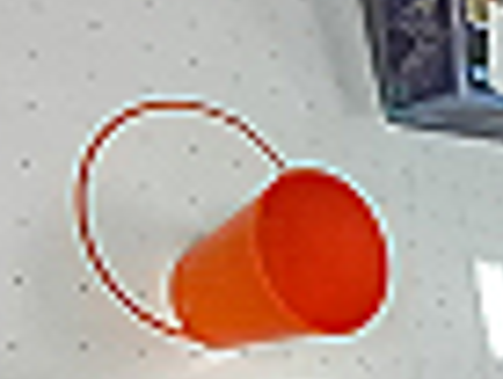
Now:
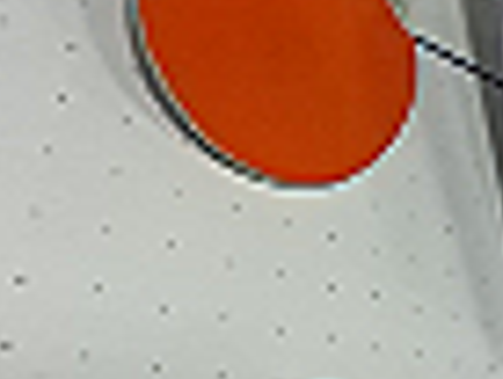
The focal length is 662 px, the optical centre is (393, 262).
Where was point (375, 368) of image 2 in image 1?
[234, 94]
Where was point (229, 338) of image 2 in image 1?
[99, 45]
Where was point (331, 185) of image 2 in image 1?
out of view
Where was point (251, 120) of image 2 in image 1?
out of view
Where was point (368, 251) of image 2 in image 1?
out of view
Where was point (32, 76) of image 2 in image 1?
out of view
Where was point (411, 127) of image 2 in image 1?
out of view
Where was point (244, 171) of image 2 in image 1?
out of view
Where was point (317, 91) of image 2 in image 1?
out of view
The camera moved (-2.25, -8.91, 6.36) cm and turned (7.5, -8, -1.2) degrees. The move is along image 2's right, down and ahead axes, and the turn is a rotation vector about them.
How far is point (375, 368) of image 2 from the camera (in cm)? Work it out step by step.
Same point in image 1: (234, 94)
Lens distortion: small
Corrected for the turn = (234, 94) rotated by (-7.5, 8, 1.2) degrees = (334, 184)
Parallax in y = 184 - 368 = -184 px
Pixels from centre = 184 - 262 = -78 px
Depth = (focal length * move down - pixels from centre * move ahead) / parallax = (662 * (-8.91) - (-78) * 6.36) / (-184) = (-5898.42 - (-496.08)) / (-184) = -5402.34 / (-184) = 29.4 cm
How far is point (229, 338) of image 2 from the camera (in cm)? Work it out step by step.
Same point in image 1: (99, 45)
Lens distortion: small
Corrected for the turn = (99, 45) rotated by (-7.5, 8, 1.2) degrees = (215, 141)
Parallax in y = 141 - 338 = -197 px
Pixels from centre = 141 - 262 = -121 px
Depth = (focal length * move down - pixels from centre * move ahead) / parallax = (662 * (-8.91) - (-121) * 6.36) / (-197) = (-5898.42 - (-769.56)) / (-197) = -5128.86 / (-197) = 26.0 cm
